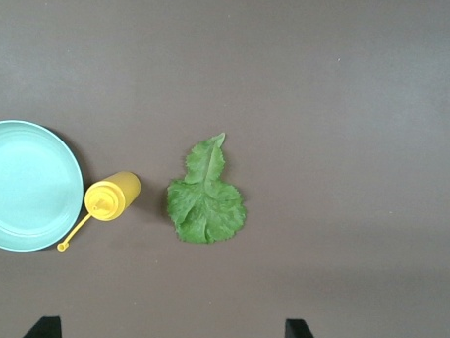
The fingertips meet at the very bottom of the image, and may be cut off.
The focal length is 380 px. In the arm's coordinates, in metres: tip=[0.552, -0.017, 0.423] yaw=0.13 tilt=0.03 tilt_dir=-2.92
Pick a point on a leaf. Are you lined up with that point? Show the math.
Leaf: at (206, 211)
Going straight down, the gripper lands at: (199, 196)
Error right in the picture: about 0.010 m
Error up in the picture: about -0.023 m
Picture right, in the arm's axes = (cos(yaw), sin(yaw)) = (cos(0.13), sin(0.13)) = (0.992, 0.130)
Picture up, in the arm's axes = (-sin(yaw), cos(yaw)) = (-0.130, 0.992)
Move = error right * picture right + error up * picture up = 0.010 * (0.992, 0.130) + (-0.023) * (-0.130, 0.992) = (0.013, -0.022) m
Target = tip + move = (0.552, -0.017) + (0.013, -0.022) = (0.565, -0.039) m
Distance to move = sqrt(0.013^2 + (-0.022)^2) = 0.026 m
Lined up (within 0.02 m)? 0.026 >= 0.02, so no
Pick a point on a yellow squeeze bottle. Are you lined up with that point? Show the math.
Yellow squeeze bottle: at (111, 195)
Going straight down, the gripper lands at: (199, 196)
Error right in the picture: about -0.097 m
Error up in the picture: about 0.022 m
Picture right, in the arm's axes = (cos(yaw), sin(yaw)) = (cos(0.13), sin(0.13)) = (0.992, 0.130)
Picture up, in the arm's axes = (-sin(yaw), cos(yaw)) = (-0.130, 0.992)
Move = error right * picture right + error up * picture up = -0.097 * (0.992, 0.130) + 0.022 * (-0.130, 0.992) = (-0.099, 0.009) m
Target = tip + move = (0.552, -0.017) + (-0.099, 0.009) = (0.453, -0.008) m
Distance to move = sqrt((-0.099)^2 + 0.009^2) = 0.099 m
Lined up (within 0.02 m)? 0.099 >= 0.02, so no
